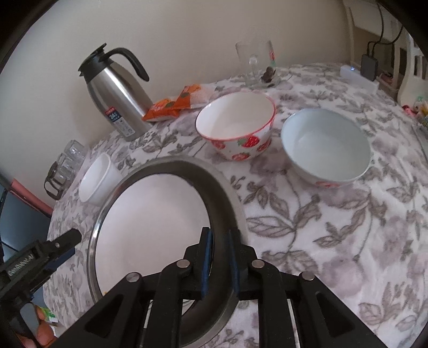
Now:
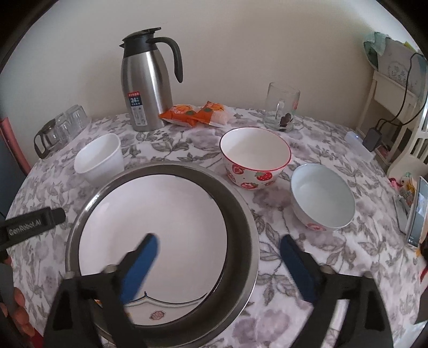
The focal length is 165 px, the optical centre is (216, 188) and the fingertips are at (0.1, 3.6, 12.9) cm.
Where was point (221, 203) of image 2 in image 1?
[204, 187]
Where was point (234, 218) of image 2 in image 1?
[221, 200]
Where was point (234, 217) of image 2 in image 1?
[221, 198]
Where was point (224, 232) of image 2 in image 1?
[207, 220]
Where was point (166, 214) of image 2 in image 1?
[160, 213]
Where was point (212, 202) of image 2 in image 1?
[192, 189]
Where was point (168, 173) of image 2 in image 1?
[151, 174]
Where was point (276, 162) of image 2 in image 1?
[260, 122]
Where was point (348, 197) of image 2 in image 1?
[359, 138]
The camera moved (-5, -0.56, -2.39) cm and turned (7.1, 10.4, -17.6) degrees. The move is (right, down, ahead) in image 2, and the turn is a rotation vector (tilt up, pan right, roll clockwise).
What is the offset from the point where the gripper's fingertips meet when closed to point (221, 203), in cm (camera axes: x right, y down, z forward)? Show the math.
Same point in image 1: (204, 187)
Lens distortion: small
Without the rotation = (204, 187) rotated by (-7.1, -10.4, 17.6) degrees = (171, 199)
Shift in x = 171 - 221 = -50 px
Pixels from centre = 171 - 216 = -45 px
Depth = (focal length · move right - pixels from centre · move ahead) / shift = (165 · (-5) - (-45) · (-2.39)) / (-50) = (-825 - 107.55) / (-50) = -932.55 / (-50) = 18.7 cm
Right of the camera = (x - centre x) · depth / focal length = (221 - 216) · 18.7 / 165 = 0.6 cm
Down from the camera = (y - centre y) · depth / focal length = (203 - 188) · 18.7 / 165 = 1.7 cm
Offset = (right, down, depth) - fingertips = (0.6, 1.7, 18.7) - (0.1, 3.6, 12.9) = (0.5, -1.9, 5.8) cm
Between the fingers? no
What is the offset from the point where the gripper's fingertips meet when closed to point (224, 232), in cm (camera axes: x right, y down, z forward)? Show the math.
Same point in image 1: (207, 220)
Lens distortion: small
Without the rotation = (207, 220) rotated by (-7.1, -10.4, 17.6) degrees = (163, 234)
Shift in x = 163 - 224 = -61 px
Pixels from centre = 163 - 216 = -53 px
Depth = (focal length · move right - pixels from centre · move ahead) / shift = (165 · (-5) - (-53) · (-2.39)) / (-61) = (-825 - 126.67) / (-61) = -951.67 / (-61) = 15.6 cm
Right of the camera ≈ 0.7 cm
Down from the camera ≈ 4.3 cm
Offset = (right, down, depth) - fingertips = (0.7, 4.3, 15.6) - (0.1, 3.6, 12.9) = (0.6, 0.7, 2.7) cm
Between the fingers? no
